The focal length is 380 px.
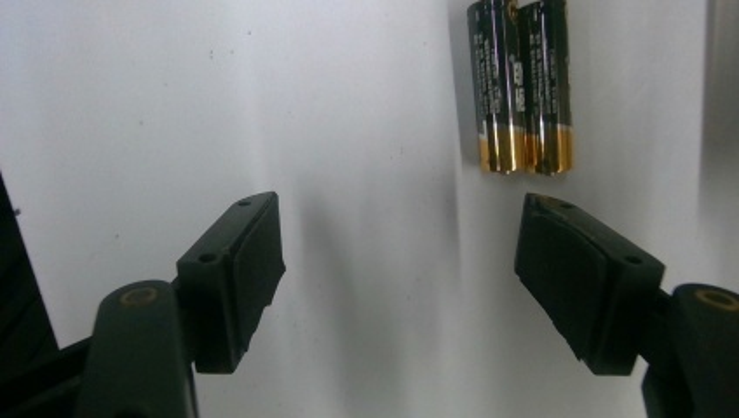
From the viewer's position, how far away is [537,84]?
108 mm

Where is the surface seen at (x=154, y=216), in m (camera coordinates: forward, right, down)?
(0.122, -0.069, 0.003)

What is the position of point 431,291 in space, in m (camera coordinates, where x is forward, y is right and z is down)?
(0.132, 0.022, 0.029)

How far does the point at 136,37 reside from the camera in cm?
11.1

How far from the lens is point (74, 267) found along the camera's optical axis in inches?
4.85

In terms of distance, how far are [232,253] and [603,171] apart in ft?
0.397

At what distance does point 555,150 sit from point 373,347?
0.088m

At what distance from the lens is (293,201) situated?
4.85 inches

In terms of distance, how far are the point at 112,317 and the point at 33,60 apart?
9.8 cm

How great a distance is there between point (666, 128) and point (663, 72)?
0.060 ft

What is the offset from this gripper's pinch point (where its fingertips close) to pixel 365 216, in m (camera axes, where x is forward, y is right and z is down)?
(0.013, -0.010, -0.004)

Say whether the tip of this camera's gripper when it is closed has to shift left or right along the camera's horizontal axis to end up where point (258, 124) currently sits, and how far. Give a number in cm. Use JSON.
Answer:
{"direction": "left", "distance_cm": 4.3}

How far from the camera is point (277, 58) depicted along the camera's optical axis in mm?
115

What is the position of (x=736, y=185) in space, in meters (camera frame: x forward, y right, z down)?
(0.131, 0.128, -0.008)

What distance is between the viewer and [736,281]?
0.451 feet

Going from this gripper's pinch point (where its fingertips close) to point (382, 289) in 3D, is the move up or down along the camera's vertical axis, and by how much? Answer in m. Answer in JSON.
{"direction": "down", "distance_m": 0.021}

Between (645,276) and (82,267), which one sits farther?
(82,267)

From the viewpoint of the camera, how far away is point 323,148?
0.121m

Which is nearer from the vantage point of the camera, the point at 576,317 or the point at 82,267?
the point at 576,317

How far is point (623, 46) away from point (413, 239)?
0.091 metres

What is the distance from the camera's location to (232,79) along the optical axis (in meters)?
0.115

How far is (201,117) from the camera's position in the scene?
117 mm

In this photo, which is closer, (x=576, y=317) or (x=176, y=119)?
(x=576, y=317)

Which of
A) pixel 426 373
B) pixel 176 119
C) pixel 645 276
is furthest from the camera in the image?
pixel 426 373

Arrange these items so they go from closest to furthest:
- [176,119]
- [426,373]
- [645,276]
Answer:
[645,276]
[176,119]
[426,373]

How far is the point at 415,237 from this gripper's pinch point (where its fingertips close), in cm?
1.7

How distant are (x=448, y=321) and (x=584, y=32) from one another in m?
0.105
